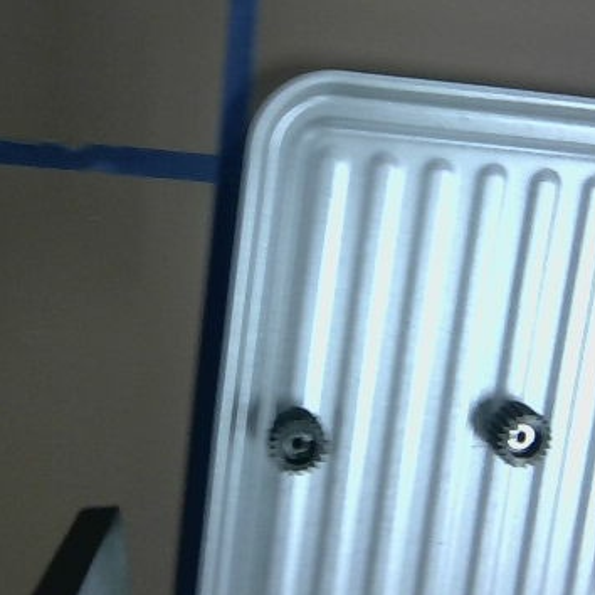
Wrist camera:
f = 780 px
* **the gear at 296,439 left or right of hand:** left
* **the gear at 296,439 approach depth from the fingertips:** 0.123 meters
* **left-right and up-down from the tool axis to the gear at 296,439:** 0.013 meters to the left, 0.026 meters down
